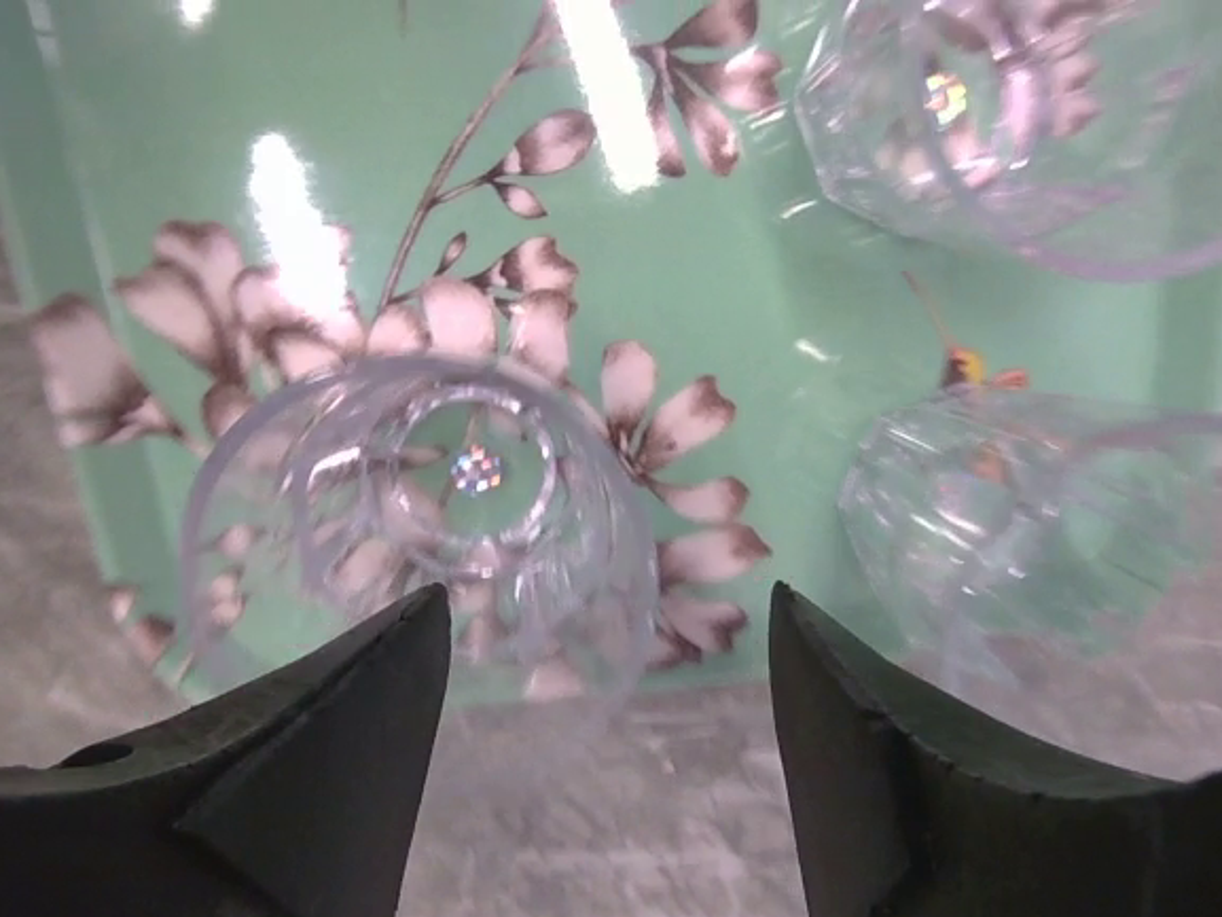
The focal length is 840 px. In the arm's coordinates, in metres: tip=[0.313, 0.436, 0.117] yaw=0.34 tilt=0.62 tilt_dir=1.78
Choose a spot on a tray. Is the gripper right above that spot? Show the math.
Tray: at (348, 153)
Where the gripper would land: (590, 487)
Error right in the picture: about -0.059 m
Error up in the picture: about 0.088 m
Picture right, in the arm's axes = (cos(yaw), sin(yaw)) = (cos(0.34), sin(0.34)) = (0.943, 0.333)
Picture up, in the arm's axes = (-sin(yaw), cos(yaw)) = (-0.333, 0.943)
Move = error right * picture right + error up * picture up = -0.059 * (0.943, 0.333) + 0.088 * (-0.333, 0.943) = (-0.085, 0.063) m
Target = tip + move = (0.313, 0.436) + (-0.085, 0.063) = (0.228, 0.499) m
Length of the move = sqrt((-0.085)^2 + 0.063^2) = 0.106 m
Lined up (within 0.02 m)? 0.106 >= 0.02, so no
